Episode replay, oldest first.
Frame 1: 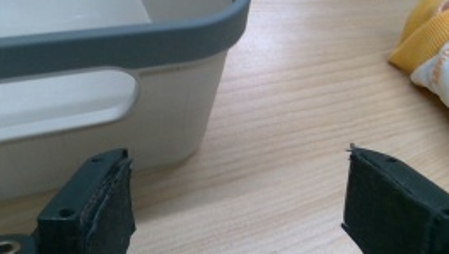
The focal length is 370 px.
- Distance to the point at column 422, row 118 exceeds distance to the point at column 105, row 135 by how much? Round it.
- Around 4 inches.
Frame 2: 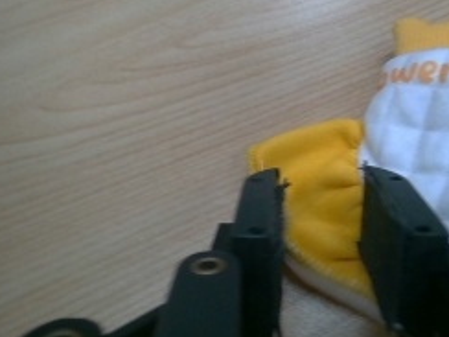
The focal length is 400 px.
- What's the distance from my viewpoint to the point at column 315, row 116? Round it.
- Around 5 inches.
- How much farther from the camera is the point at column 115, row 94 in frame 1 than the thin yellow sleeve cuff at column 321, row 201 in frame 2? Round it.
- 5 inches.
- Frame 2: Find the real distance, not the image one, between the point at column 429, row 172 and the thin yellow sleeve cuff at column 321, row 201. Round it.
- Around 1 inch.
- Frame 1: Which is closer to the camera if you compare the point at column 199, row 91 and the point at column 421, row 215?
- The point at column 421, row 215.
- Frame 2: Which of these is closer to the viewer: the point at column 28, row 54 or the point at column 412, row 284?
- The point at column 412, row 284.
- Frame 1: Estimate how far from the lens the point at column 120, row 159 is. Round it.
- Around 4 inches.
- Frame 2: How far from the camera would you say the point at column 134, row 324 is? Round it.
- Around 3 inches.
